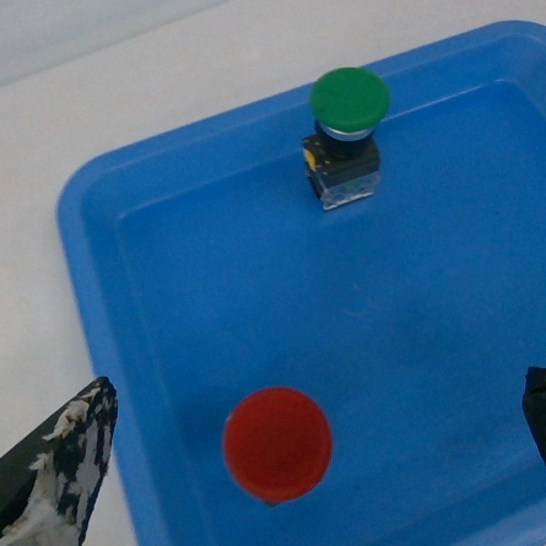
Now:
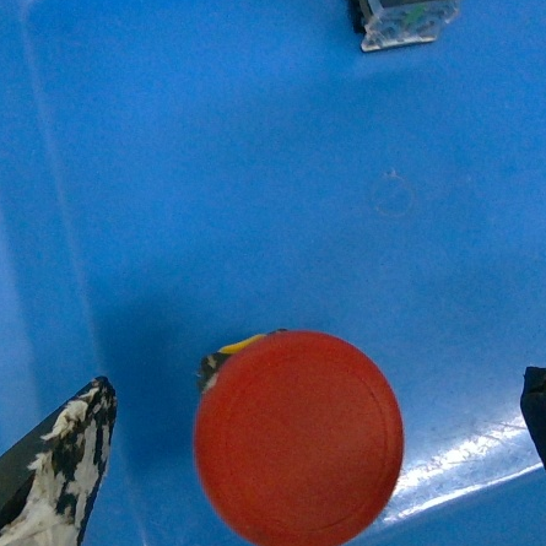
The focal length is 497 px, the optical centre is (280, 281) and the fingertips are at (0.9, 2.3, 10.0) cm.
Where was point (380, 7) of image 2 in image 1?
[326, 188]
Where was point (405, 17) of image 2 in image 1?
[346, 187]
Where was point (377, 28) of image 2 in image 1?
[329, 197]
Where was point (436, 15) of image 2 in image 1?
[366, 182]
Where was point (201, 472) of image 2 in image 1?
[228, 464]
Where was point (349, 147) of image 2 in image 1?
[322, 272]
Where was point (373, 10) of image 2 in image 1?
[323, 188]
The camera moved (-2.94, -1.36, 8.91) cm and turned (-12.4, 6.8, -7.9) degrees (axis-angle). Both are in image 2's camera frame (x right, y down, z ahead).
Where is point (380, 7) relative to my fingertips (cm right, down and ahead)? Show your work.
In image 1: (326, 188)
Lens distortion: small
Corrected for the turn = (326, 188) rotated by (12.4, -6.8, 7.9) degrees = (289, 75)
Parallax in x = 289 - 380 = -91 px
Pixels from centre = 289 - 280 = 9 px
Depth = (focal length * move right - pixels from centre * move ahead) / parallax = (497 * (-2.94) - 9 * 8.91) / (-91) = (-1461.18 - 80.19) / (-91) = -1541.37 / (-91) = 16.9 cm
Right of the camera = (x - centre x) * depth / focal length = (380 - 280) * 16.9 / 497 = 3.4 cm
Down from the camera = (y - centre y) * depth / focal length = (7 - 281) * 16.9 / 497 = -9.3 cm
Offset = (right, down, depth) - fingertips = (3.4, -9.3, 16.9) - (0.9, 2.3, 10.0) = (2.5, -11.6, 6.9) cm
Would the fingertips close on that exact spot? no
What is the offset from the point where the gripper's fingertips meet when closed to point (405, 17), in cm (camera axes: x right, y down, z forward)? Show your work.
In image 1: (346, 187)
Lens distortion: small
Corrected for the turn = (346, 187) rotated by (12.4, -6.8, 7.9) degrees = (310, 78)
Parallax in x = 310 - 405 = -95 px
Pixels from centre = 310 - 280 = 30 px
Depth = (focal length * move right - pixels from centre * move ahead) / parallax = (497 * (-2.94) - 30 * 8.91) / (-95) = (-1461.18 - 267.3) / (-95) = -1728.48 / (-95) = 18.2 cm
Right of the camera = (x - centre x) * depth / focal length = (405 - 280) * 18.2 / 497 = 4.6 cm
Down from the camera = (y - centre y) * depth / focal length = (17 - 281) * 18.2 / 497 = -9.7 cm
Offset = (right, down, depth) - fingertips = (4.6, -9.7, 18.2) - (0.9, 2.3, 10.0) = (3.7, -12.0, 8.2) cm
Would the fingertips close on that exact spot? no
